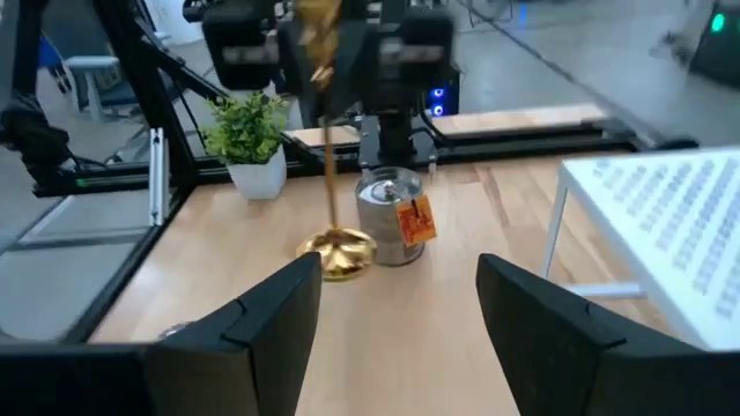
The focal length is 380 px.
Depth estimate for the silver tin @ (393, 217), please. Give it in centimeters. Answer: Somewhere near 39.4cm.
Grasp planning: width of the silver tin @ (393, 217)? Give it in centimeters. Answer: Approximately 8.1cm.
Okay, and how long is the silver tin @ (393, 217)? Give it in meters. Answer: Probably 0.115m.
